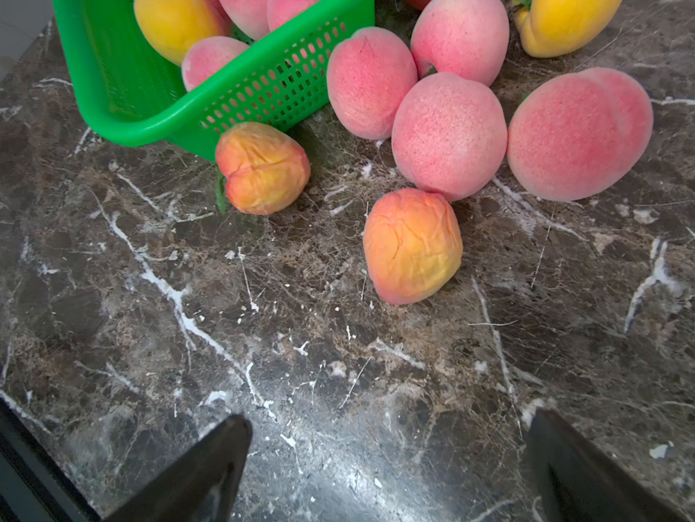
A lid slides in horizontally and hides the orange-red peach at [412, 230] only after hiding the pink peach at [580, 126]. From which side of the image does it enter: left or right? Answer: right
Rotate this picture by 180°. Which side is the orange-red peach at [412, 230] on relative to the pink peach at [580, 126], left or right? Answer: right
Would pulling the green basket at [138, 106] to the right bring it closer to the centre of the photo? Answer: yes
